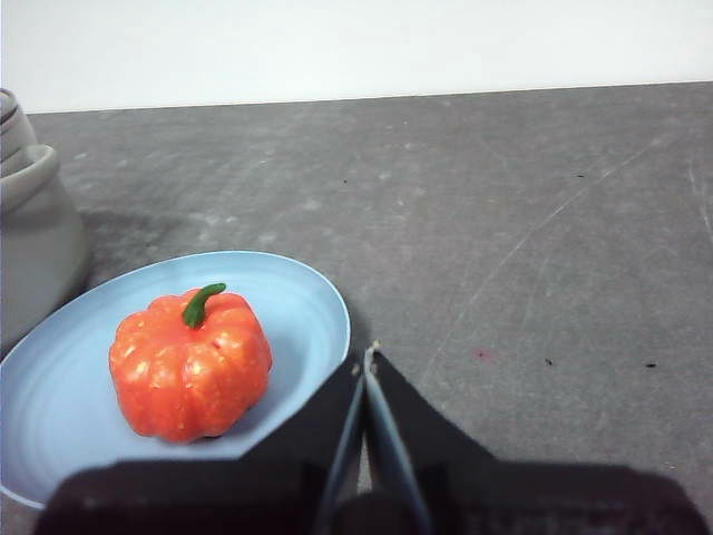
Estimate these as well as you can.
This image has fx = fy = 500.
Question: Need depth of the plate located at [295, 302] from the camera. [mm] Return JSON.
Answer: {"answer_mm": 338}

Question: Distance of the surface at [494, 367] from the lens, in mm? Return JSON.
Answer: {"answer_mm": 285}

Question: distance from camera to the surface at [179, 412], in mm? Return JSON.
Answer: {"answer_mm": 229}

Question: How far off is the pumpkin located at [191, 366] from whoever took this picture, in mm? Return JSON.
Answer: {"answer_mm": 230}

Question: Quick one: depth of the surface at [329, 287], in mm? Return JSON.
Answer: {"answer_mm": 323}

